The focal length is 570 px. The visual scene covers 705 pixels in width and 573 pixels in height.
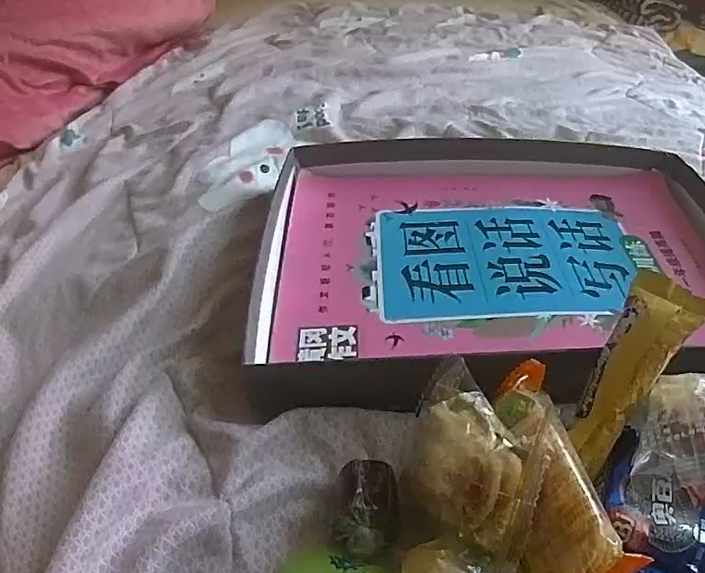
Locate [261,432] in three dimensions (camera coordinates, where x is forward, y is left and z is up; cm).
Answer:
(23.3, 3.9, -5.9)

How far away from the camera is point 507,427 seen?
0.199 meters

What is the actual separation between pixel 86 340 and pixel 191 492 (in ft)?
0.419

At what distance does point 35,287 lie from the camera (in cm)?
35.2

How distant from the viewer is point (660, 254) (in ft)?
1.119

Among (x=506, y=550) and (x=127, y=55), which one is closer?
(x=506, y=550)

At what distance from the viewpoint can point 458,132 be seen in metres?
0.511

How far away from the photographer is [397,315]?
1.002ft

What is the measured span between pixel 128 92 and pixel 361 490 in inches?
26.82

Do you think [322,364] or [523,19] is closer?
[322,364]

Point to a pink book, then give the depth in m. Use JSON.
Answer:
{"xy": [488, 267], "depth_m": 0.332}

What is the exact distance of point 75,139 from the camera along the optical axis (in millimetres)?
590

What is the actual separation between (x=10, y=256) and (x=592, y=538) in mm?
430

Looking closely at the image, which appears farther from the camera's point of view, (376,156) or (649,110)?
(649,110)

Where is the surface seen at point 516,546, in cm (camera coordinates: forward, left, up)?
(17.7, -5.6, -9.0)

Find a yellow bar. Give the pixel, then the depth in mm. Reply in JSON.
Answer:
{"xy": [637, 361], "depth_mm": 210}

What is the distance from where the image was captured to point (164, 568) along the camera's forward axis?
0.182 metres

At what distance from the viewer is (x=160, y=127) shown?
572mm

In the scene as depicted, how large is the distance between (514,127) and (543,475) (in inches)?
16.56
